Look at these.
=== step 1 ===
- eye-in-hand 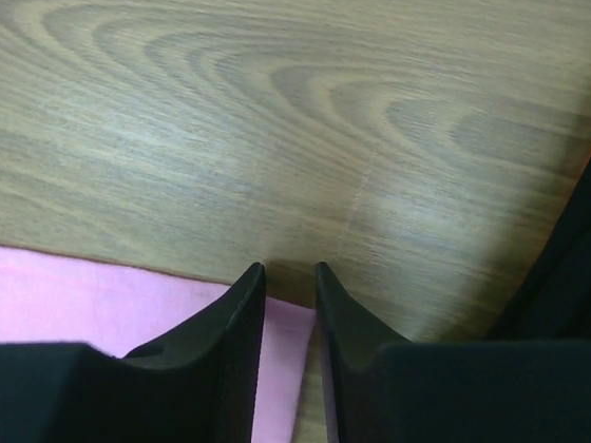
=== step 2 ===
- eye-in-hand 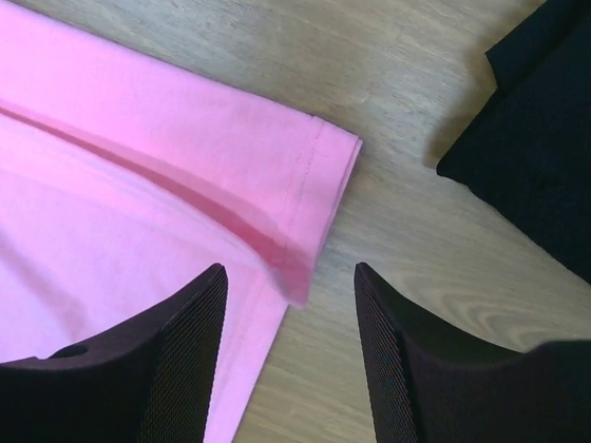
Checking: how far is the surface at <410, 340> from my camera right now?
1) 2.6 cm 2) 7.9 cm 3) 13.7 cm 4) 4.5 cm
2
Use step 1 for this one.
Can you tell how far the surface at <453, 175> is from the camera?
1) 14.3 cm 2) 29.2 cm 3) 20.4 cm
1
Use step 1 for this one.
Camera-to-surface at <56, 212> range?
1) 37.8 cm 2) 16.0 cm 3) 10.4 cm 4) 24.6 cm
2
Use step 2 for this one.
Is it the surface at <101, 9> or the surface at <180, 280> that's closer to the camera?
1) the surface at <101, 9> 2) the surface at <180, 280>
1
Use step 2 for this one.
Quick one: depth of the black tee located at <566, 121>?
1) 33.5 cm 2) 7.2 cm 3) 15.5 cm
3
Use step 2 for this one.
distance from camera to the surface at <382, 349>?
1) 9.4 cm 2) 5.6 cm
1
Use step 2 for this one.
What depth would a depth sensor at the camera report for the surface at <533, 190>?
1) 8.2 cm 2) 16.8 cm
2
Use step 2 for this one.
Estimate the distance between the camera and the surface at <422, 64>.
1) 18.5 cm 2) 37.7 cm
1
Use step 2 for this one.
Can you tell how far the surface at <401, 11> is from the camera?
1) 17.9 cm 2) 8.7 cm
1
